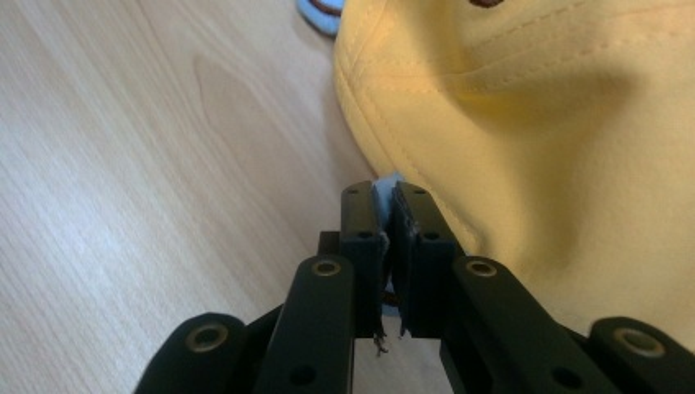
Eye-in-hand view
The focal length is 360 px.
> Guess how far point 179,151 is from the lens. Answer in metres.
Depth: 0.142 metres.
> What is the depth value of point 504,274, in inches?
Approximately 2.7 inches.
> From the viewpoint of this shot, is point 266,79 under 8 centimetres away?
No
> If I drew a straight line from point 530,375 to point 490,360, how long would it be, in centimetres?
About 0.8 centimetres apart.
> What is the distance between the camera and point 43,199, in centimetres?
Looks like 12.7 centimetres.
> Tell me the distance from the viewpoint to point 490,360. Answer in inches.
2.2 inches from the camera.
